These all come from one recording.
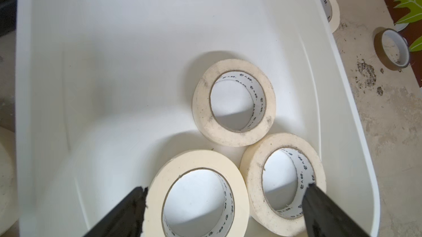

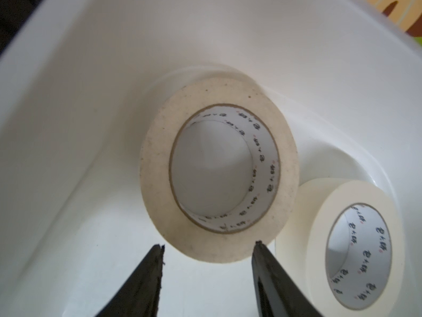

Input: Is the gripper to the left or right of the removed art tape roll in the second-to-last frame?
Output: left
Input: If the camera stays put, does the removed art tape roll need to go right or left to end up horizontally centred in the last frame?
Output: left
